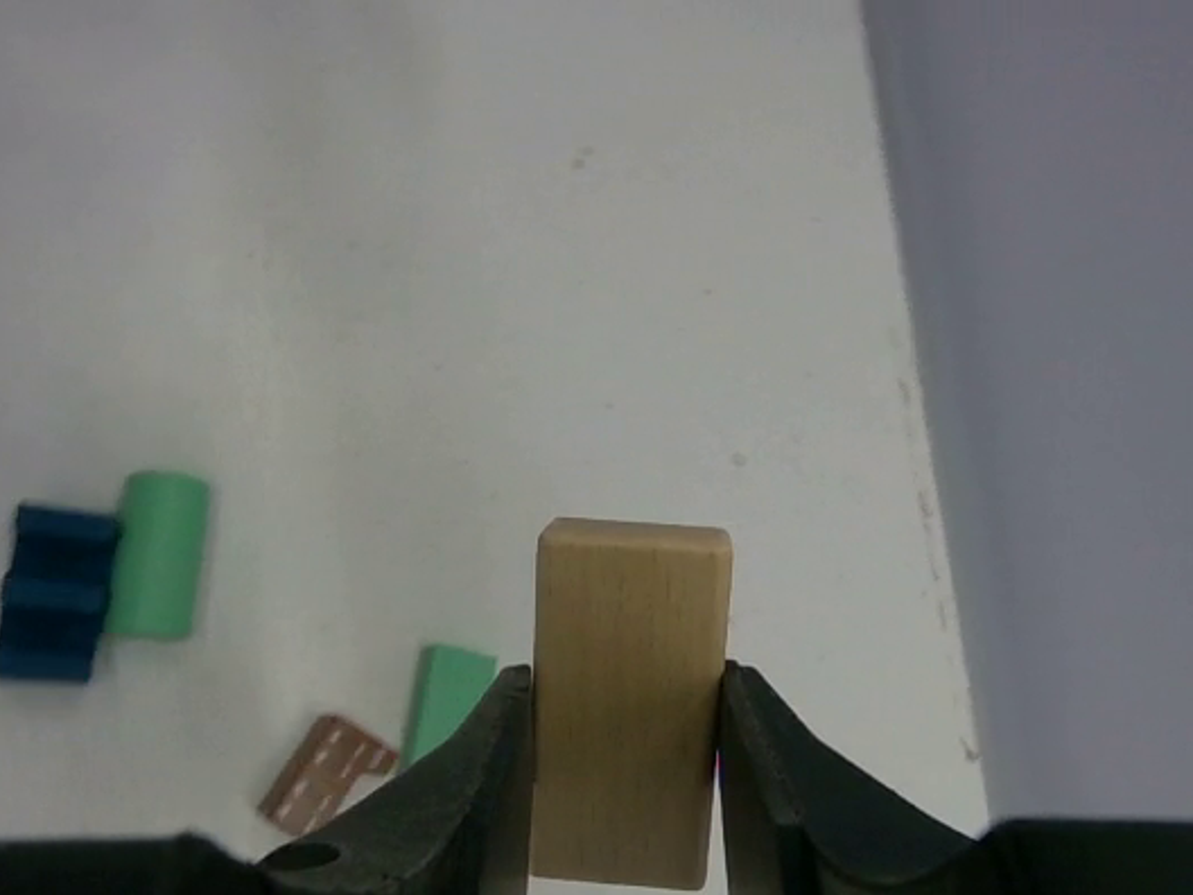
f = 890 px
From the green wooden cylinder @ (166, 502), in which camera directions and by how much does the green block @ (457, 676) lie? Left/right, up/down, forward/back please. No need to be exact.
89 mm to the right, 68 mm down, 60 mm forward
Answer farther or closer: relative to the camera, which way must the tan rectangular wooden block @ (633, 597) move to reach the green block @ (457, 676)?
farther
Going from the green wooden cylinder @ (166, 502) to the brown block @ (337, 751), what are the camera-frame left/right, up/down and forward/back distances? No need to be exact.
52 mm to the right, 92 mm down, 24 mm forward
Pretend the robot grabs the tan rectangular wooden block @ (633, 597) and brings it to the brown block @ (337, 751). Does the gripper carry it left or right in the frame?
left
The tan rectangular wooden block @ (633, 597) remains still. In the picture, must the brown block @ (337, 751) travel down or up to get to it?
up
